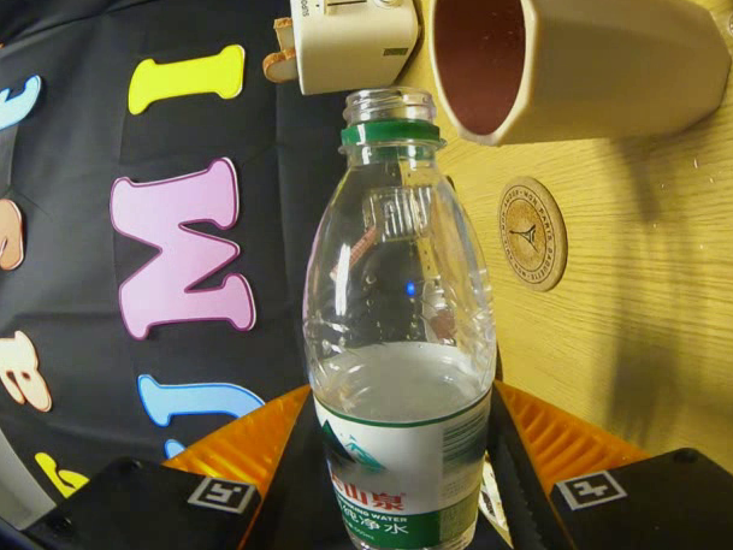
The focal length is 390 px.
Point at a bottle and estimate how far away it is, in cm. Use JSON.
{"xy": [396, 289], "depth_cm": 10.0}
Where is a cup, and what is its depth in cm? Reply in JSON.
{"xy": [578, 54], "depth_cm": 8.9}
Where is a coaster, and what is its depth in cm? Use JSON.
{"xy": [530, 223], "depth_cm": 29.4}
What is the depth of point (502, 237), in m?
0.35
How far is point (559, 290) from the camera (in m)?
0.27
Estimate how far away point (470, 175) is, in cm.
39.4
